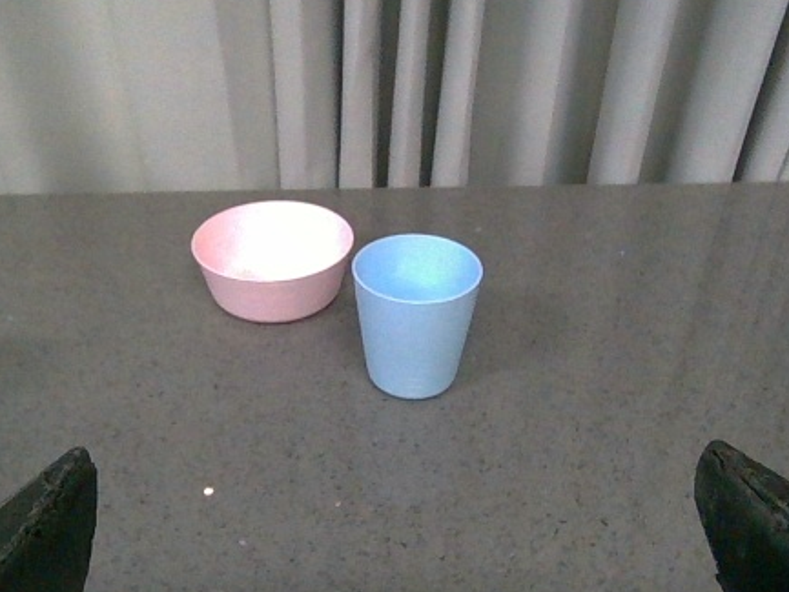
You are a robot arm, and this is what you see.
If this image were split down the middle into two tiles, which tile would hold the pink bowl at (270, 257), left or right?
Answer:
left
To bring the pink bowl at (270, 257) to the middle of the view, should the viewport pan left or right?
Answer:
left
